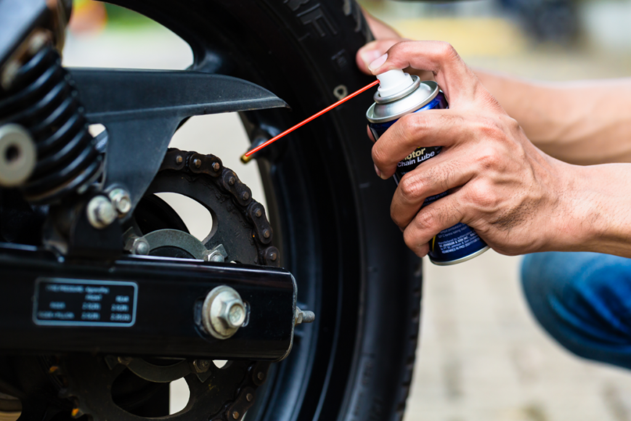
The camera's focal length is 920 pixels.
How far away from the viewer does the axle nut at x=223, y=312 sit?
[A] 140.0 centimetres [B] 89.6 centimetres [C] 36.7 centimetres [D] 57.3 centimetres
D
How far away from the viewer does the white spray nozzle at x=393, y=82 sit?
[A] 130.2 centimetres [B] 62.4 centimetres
B
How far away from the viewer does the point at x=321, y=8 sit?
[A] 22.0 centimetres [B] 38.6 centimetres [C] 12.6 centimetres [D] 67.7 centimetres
D
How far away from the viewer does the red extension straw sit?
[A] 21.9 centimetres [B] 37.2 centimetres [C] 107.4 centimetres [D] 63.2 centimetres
D
